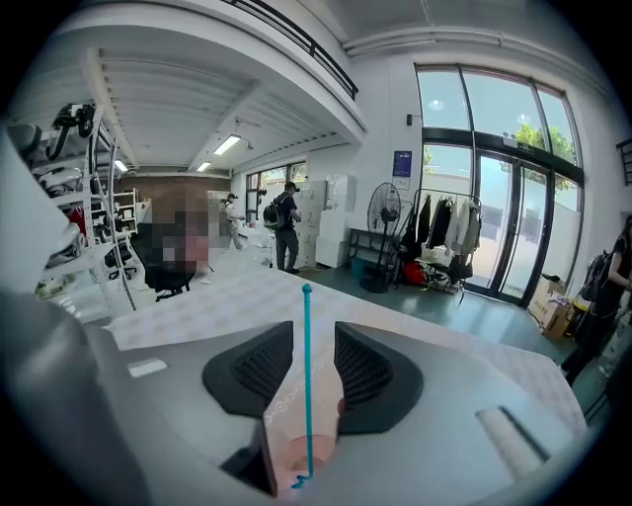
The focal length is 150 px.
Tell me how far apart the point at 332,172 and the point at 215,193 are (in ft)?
14.876

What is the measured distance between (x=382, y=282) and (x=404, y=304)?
53.0 centimetres

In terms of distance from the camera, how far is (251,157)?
3.992m

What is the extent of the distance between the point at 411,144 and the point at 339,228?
1874 mm

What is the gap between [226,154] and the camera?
349.0 cm

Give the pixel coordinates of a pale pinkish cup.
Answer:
(318, 449)

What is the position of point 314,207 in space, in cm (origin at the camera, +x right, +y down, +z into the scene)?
(-2.4, -82.8, 279.4)

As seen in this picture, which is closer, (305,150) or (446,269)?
(446,269)

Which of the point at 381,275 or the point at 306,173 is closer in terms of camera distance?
the point at 381,275

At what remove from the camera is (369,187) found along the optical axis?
2459mm

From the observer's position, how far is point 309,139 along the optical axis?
2889 millimetres

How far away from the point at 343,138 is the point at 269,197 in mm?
2873

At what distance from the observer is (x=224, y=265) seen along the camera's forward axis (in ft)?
9.792

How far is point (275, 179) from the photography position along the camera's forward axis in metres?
4.214

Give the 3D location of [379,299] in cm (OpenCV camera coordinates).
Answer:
(83.1, 65.0, 179.2)

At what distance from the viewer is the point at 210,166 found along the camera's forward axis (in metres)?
4.203

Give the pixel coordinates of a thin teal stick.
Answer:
(307,395)

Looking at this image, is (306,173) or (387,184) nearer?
(387,184)

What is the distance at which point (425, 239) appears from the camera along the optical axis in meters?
1.985
